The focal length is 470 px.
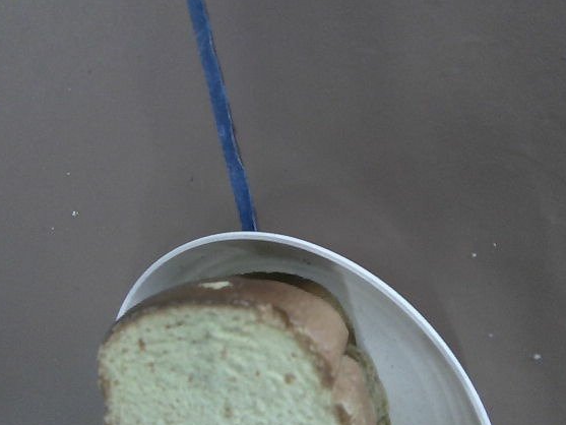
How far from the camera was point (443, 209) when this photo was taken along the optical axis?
19.0 centimetres

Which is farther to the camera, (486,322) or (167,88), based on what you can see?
(167,88)

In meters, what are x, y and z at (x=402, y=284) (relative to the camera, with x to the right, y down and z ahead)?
(0.052, 0.031, 0.203)

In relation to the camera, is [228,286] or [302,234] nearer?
[228,286]

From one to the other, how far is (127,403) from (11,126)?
211mm

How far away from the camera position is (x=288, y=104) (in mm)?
216

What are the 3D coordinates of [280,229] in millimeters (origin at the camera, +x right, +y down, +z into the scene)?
(-1, 8, 228)

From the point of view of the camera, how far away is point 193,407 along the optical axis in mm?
182

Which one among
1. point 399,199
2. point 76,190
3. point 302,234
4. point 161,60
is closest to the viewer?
point 399,199

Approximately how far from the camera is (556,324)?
17.7 centimetres

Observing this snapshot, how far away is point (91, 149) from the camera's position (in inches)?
11.05

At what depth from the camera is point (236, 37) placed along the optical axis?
0.732 ft

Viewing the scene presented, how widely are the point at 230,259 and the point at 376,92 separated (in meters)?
0.103

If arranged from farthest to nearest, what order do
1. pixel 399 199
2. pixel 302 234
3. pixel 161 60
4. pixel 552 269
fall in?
pixel 161 60 > pixel 302 234 > pixel 399 199 > pixel 552 269

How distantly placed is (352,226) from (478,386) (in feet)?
0.281

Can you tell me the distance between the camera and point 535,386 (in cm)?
18.4

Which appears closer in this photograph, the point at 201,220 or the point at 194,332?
the point at 194,332

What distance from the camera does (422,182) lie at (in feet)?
0.632

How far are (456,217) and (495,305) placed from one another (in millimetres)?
39

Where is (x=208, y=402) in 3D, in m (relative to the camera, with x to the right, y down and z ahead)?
(-0.028, 0.071, 0.179)

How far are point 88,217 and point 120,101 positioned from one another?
0.075 m

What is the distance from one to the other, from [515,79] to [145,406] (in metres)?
0.191

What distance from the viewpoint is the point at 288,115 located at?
21.7 cm
